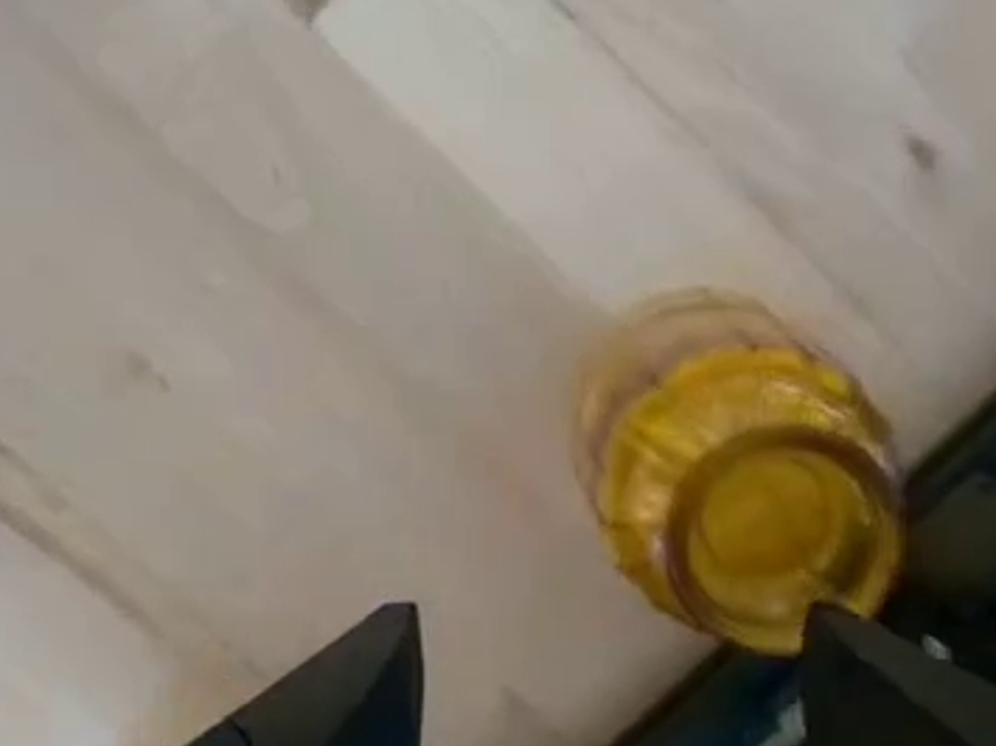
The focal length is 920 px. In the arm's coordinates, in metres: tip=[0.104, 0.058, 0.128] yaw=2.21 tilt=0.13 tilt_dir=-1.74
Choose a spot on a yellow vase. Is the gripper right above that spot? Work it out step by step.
Yellow vase: pixel (747, 497)
Where the gripper would land: (636, 428)
Offset right in the image ≈ 0.017 m
Offset up in the image ≈ 0.008 m, ignoring height (the point only appears below the landing spot because of the viewpoint)
Image right, in the arm's axes = (cos(yaw), sin(yaw)) = (cos(2.21), sin(2.21)) = (-0.597, 0.803)
Image up, in the arm's axes = (-sin(yaw), cos(yaw)) = (-0.803, -0.597)
Move = offset right × image right + offset up × image up = 0.017 × (-0.597, 0.803) + 0.008 × (-0.803, -0.597) = (-0.017, 0.009) m
Target = tip + move = (0.104, 0.058) + (-0.017, 0.009) = (0.087, 0.067) m
Distance to move = √((-0.017)² + 0.009²) = 0.019 m
Lined up (within 0.02 m)? 0.019 < 0.02, so yes
